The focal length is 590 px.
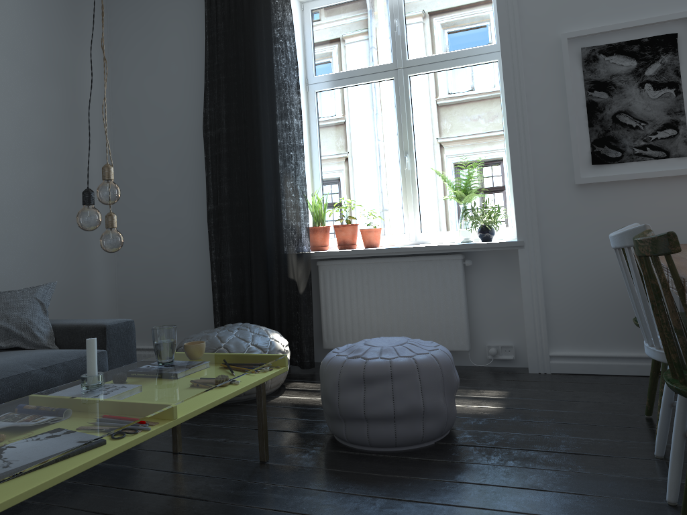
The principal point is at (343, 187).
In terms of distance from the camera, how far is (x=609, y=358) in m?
3.30

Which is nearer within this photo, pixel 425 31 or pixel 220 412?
pixel 220 412

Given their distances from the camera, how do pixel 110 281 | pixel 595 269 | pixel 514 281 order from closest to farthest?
pixel 595 269 < pixel 514 281 < pixel 110 281

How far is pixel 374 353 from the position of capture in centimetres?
247

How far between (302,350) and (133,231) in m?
1.77

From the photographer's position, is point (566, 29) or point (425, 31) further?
point (425, 31)

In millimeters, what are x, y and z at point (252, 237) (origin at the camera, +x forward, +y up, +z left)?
(4066, -349, 626)

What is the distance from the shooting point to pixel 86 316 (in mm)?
4406

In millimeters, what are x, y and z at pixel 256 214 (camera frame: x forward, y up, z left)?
(4089, -188, 601)

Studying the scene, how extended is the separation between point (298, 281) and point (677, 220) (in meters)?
2.27

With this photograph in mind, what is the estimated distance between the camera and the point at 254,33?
4.17 m

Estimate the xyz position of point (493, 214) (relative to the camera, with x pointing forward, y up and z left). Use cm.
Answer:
(373, -18, -95)

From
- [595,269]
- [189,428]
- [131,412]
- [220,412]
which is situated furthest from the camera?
[131,412]

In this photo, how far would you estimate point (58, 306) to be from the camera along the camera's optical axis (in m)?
4.19

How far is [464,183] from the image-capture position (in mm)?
3922

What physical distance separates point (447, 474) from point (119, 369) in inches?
330

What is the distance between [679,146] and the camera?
10.6ft

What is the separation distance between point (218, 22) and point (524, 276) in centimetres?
273

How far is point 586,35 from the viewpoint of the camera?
3427mm

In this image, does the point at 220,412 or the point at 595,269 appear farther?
the point at 595,269

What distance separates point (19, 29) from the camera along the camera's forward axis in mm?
4101

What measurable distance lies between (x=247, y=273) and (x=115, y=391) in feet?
19.2

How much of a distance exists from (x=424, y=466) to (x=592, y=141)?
2100 millimetres
